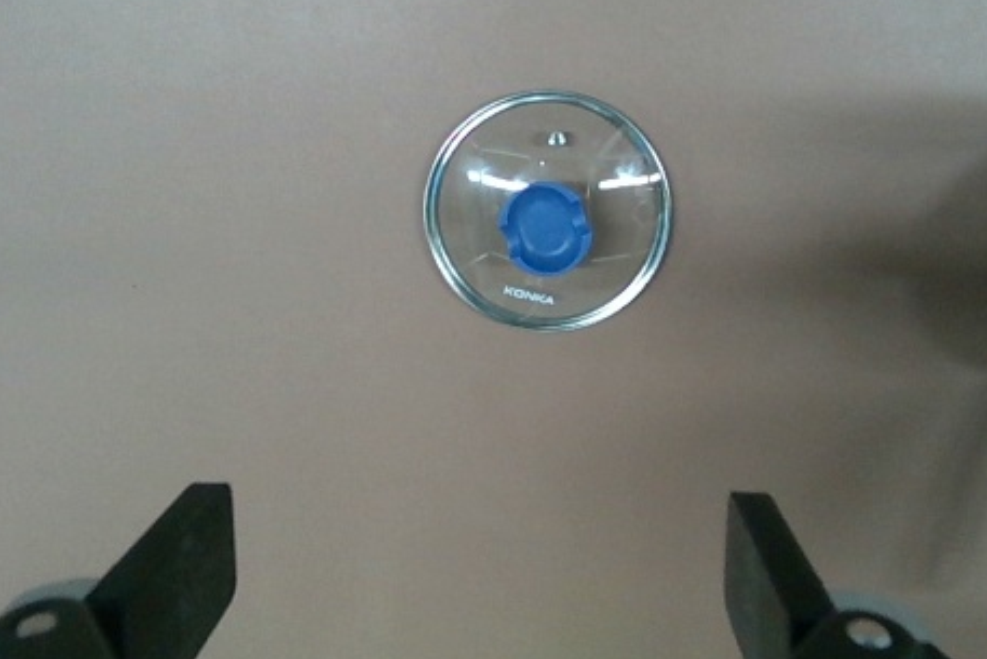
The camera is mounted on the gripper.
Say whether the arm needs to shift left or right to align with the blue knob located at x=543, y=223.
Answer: Right
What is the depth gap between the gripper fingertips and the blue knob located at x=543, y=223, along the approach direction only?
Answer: Approximately 37.9 centimetres
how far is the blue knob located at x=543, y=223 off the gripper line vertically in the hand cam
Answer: Up: 2.9 centimetres
